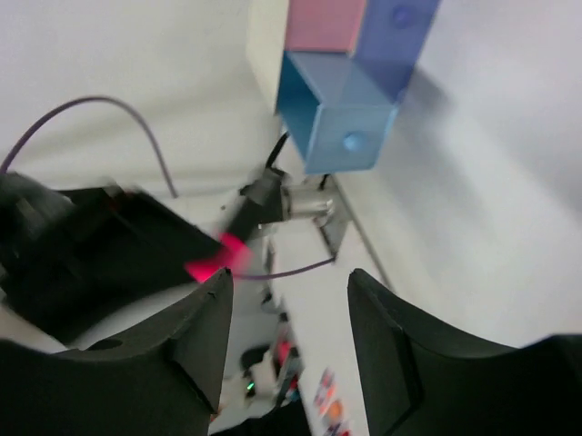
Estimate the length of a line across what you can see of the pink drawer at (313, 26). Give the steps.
True span ≈ 7.5 cm
Edges: (286, 26), (359, 26)
Apparent span = 359 - 286 = 73 px
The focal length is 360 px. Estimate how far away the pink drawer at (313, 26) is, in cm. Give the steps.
Distance = focal length * true span / apparent span = 360 * 7.5 / 73 = 37.0 cm
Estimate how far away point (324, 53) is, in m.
0.377
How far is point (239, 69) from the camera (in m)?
0.825
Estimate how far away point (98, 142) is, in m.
0.864
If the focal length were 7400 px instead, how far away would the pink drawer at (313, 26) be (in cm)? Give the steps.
Distance = focal length * true span / apparent span = 7400 * 7.5 / 73 = 760.3 cm
